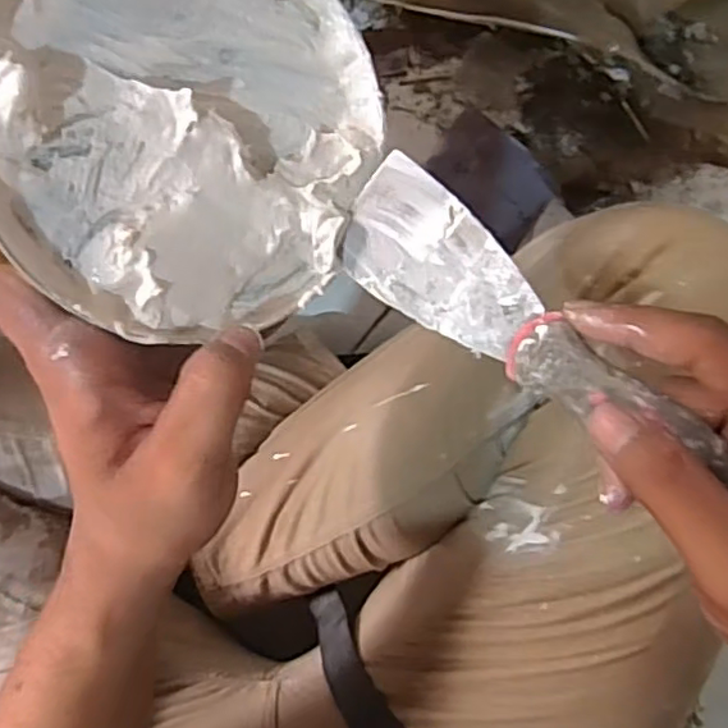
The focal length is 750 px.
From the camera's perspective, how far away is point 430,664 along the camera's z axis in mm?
423

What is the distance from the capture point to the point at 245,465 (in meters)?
0.504

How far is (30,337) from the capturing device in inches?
10.26

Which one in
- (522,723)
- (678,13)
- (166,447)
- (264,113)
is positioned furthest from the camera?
(678,13)

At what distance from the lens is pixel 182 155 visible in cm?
26.7

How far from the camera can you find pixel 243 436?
1.636 feet

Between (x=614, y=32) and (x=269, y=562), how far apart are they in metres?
0.444

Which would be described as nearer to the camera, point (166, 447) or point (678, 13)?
point (166, 447)

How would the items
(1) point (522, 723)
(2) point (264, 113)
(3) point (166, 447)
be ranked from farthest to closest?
(1) point (522, 723)
(2) point (264, 113)
(3) point (166, 447)

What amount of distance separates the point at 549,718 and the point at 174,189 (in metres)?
0.339

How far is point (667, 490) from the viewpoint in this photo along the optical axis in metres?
0.238

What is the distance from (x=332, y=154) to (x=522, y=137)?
13.71 inches

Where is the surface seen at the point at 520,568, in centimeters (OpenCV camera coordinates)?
(8.0, 10.3, 38.7)

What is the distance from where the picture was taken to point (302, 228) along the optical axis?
292 millimetres

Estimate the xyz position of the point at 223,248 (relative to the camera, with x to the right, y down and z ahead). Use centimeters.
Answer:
(-5.3, -4.4, 28.3)

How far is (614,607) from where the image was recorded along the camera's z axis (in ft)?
1.227

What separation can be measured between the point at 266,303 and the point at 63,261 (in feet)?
0.255

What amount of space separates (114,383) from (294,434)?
23.1cm

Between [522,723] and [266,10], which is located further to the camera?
[522,723]

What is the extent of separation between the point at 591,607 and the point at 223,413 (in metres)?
0.225

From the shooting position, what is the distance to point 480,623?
0.404m

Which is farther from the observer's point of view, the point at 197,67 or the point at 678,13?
the point at 678,13

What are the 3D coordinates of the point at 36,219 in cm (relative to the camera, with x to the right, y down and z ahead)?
(-11.4, -5.1, 26.2)
